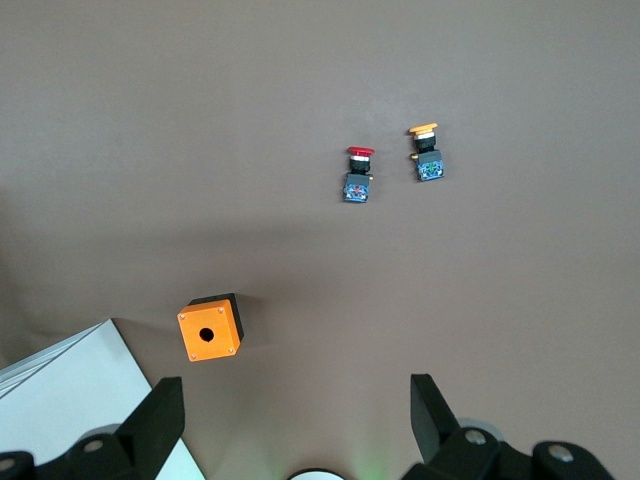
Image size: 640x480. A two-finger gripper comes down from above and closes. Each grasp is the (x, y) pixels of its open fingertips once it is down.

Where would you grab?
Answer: [[339, 172], [378, 177]]

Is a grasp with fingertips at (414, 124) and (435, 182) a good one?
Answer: Yes

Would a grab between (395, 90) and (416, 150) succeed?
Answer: No

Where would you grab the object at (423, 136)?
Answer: [[405, 157], [443, 149]]

